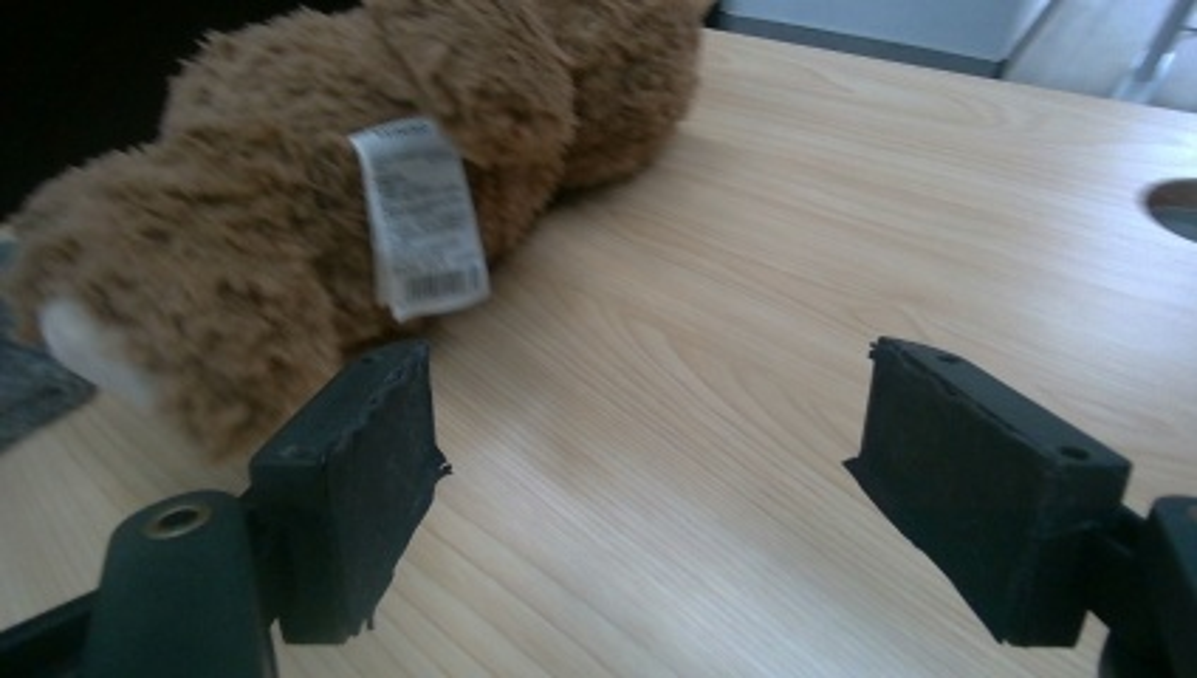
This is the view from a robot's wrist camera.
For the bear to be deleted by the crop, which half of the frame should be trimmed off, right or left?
left
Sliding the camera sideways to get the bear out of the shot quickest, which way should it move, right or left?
right
